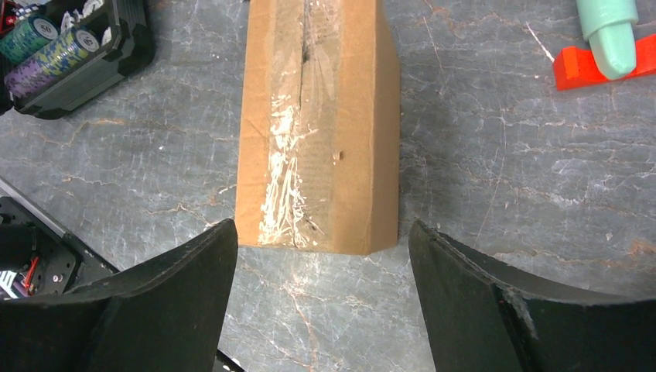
What is the true 3D distance from the point at (218, 176) to the point at (321, 234) in cm? Tell me briefly.
Around 21.9 centimeters, point to point.
What is the true 3D distance from the point at (228, 242) to the point at (448, 139) in cm? Tell me briefly.
Around 23.3 centimeters, point to point.
What is the true 3D distance from the point at (123, 97) to the point at (618, 265) in cm? Tell me briefly.
Around 56.3 centimeters, point to point.
Which sits further from the lens, the point at (618, 265) or the point at (321, 234)? Answer in a sentence.
The point at (618, 265) is further.
Along the viewing direction, how far away is the point at (228, 242) in cm? Tell me briefly.
Close to 13.3 centimeters.
Depth to the point at (218, 176), please. Measure in cm. Tell me briefly.
Approximately 38.1 centimeters.
